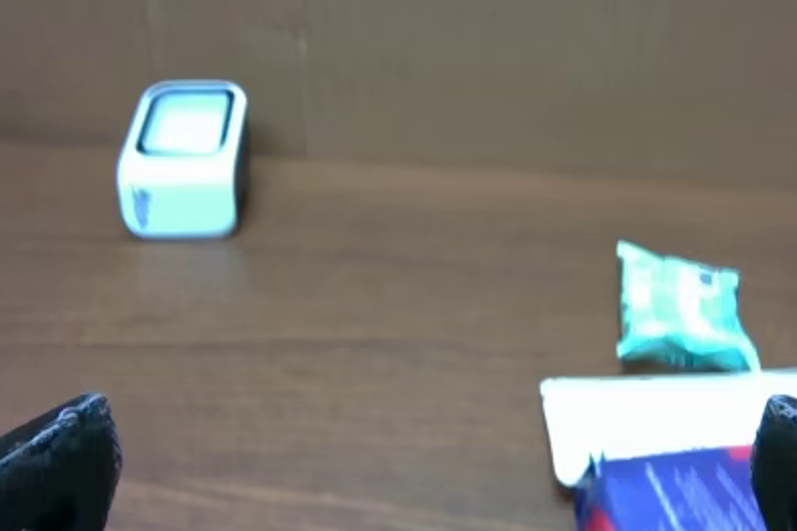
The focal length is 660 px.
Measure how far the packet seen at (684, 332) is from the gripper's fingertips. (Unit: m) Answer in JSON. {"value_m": 0.339}
